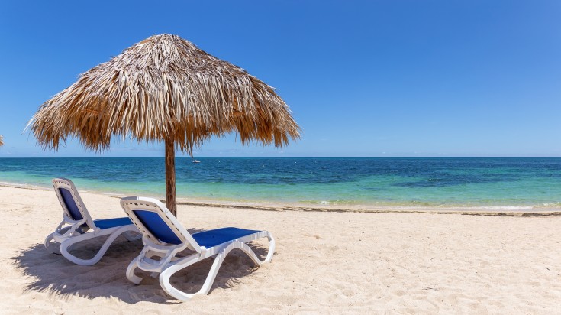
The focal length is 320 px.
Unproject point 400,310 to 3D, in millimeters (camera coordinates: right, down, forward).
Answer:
(921, 1170, 2451)

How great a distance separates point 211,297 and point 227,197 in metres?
10.3

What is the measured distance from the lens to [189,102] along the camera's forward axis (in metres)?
3.06

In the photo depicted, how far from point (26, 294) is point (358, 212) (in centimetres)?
716

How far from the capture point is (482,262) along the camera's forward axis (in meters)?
3.72

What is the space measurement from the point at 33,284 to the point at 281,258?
95.3 inches

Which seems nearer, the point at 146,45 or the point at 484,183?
the point at 146,45

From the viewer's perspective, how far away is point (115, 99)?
117 inches

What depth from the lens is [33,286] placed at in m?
2.84

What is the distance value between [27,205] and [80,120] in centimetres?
562

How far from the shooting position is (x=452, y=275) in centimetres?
326

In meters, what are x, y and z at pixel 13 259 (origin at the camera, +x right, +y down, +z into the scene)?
(-2.98, 1.14, 3.56)

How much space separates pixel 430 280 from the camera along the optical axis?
3084 mm

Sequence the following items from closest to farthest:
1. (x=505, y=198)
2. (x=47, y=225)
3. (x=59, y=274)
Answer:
(x=59, y=274) < (x=47, y=225) < (x=505, y=198)

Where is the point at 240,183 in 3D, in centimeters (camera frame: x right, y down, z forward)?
(-236, 156, 1895)

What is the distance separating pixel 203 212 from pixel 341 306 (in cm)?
594

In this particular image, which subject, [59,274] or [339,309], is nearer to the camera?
[339,309]

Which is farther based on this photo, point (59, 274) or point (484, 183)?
point (484, 183)

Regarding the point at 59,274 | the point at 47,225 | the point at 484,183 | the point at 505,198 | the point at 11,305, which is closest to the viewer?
the point at 11,305

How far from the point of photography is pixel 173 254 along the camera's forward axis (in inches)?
106

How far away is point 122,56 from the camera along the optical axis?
11.9 feet

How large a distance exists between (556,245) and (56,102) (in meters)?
6.68

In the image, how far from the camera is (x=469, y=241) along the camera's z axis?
4801 millimetres
